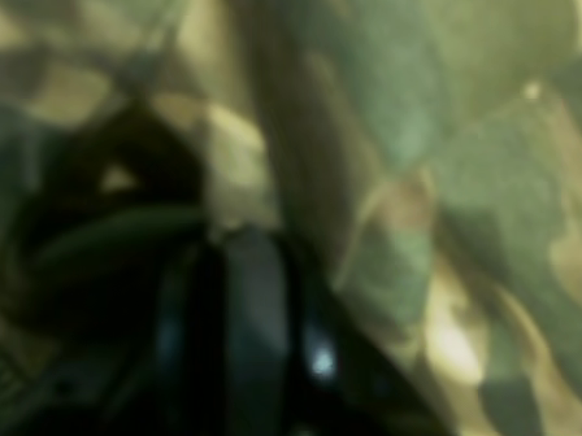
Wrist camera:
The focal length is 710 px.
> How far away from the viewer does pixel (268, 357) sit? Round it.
9 cm
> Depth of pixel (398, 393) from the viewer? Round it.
8 cm
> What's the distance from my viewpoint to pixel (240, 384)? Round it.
9 cm
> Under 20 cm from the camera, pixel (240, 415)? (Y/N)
Y
